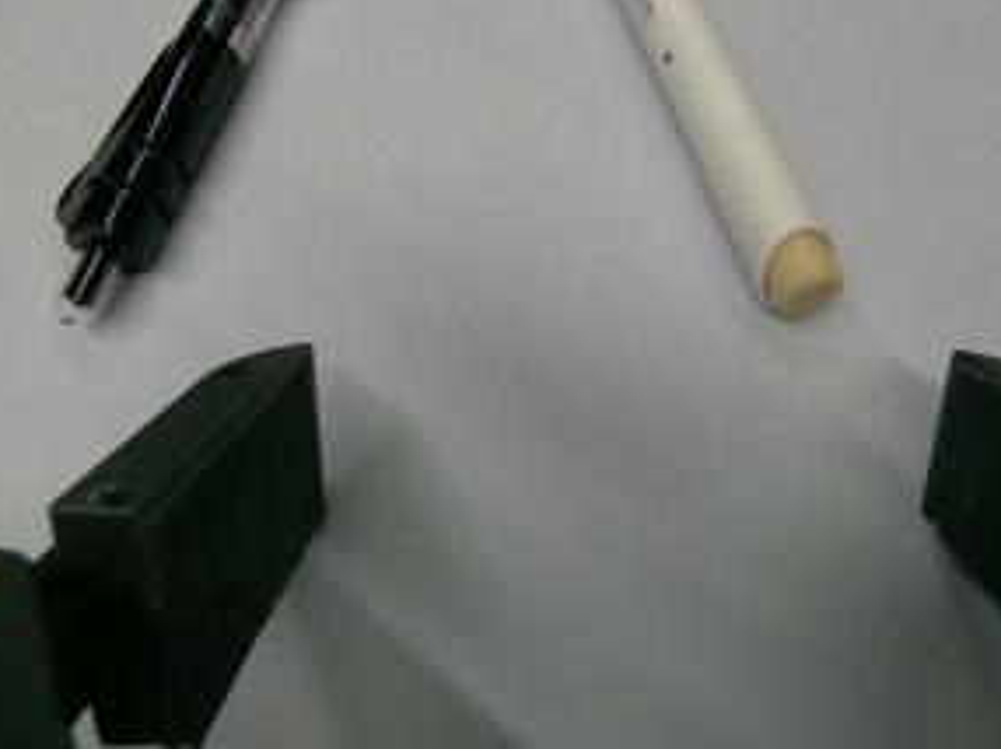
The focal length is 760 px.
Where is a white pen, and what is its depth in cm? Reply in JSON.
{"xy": [708, 110], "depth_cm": 12.2}
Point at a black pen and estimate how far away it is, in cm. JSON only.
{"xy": [183, 92], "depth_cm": 12.5}
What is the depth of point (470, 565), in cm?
9.8
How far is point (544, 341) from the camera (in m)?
0.114
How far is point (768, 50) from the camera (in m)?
0.144
